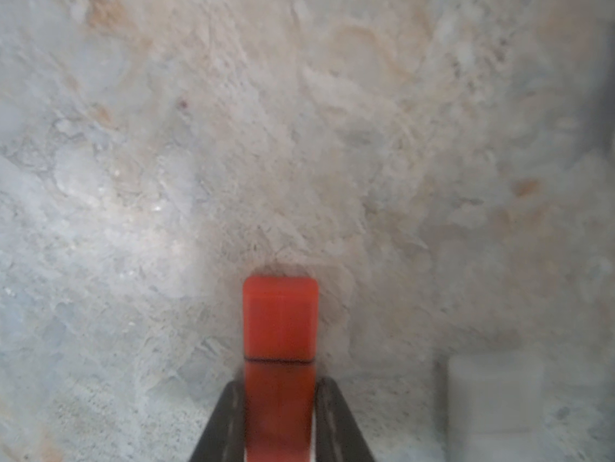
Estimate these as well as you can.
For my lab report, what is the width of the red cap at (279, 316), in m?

0.017 metres

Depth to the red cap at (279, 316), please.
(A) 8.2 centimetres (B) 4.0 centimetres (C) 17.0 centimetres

A

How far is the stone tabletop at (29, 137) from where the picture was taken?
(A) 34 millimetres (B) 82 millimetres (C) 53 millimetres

B

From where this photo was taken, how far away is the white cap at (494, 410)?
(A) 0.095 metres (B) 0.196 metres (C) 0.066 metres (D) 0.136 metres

A

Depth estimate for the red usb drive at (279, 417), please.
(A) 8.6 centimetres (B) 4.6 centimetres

A

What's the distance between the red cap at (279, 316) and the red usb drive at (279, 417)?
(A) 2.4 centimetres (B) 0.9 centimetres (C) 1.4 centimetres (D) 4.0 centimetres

A

